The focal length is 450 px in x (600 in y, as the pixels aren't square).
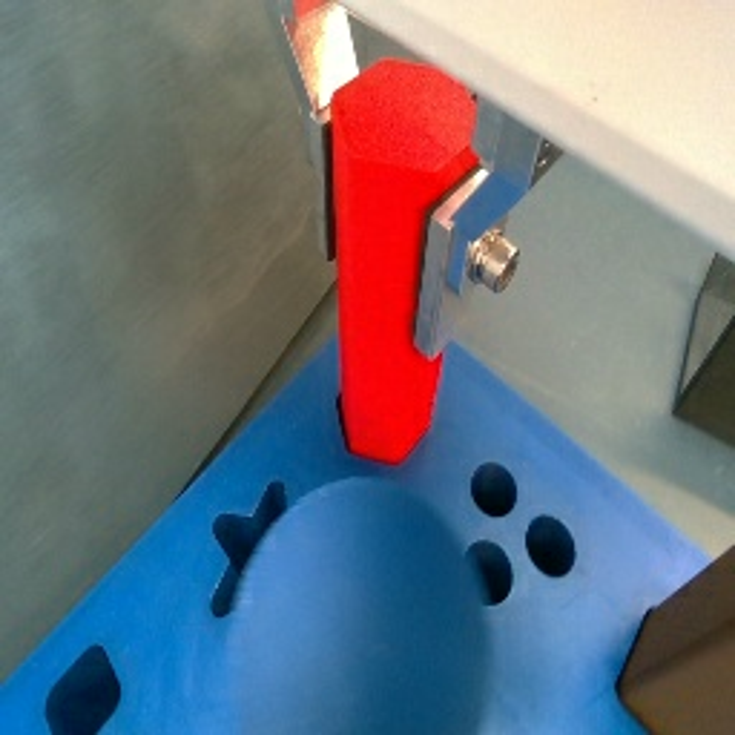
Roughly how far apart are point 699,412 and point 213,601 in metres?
0.257

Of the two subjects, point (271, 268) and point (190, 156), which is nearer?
point (190, 156)

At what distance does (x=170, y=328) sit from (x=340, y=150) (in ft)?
0.503

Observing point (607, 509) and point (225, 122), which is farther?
point (225, 122)

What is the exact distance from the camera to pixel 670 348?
0.274 m

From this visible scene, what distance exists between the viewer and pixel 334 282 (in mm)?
314

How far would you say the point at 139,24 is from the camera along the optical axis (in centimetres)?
24.2

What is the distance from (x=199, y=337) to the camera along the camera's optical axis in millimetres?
252

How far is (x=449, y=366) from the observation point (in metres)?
0.218

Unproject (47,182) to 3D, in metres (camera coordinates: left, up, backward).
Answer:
(0.150, 0.068, -0.214)

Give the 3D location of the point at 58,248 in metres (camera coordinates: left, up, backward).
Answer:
(0.145, 0.044, -0.215)

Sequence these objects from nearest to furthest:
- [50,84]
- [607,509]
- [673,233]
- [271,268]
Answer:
[607,509] → [50,84] → [271,268] → [673,233]

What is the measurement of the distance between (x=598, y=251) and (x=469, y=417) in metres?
0.178

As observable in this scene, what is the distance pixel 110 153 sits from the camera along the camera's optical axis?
9.06 inches

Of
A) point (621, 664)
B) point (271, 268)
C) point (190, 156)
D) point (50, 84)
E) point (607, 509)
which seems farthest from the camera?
point (271, 268)

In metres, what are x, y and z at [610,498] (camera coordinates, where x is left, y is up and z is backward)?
(-0.105, -0.040, -0.187)

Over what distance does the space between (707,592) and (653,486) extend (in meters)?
0.123

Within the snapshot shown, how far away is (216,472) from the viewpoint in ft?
0.651

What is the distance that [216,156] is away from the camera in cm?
26.4

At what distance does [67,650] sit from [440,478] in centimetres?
15.7

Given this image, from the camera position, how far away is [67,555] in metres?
0.210

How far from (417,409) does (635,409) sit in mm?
154

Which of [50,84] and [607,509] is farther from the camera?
[50,84]
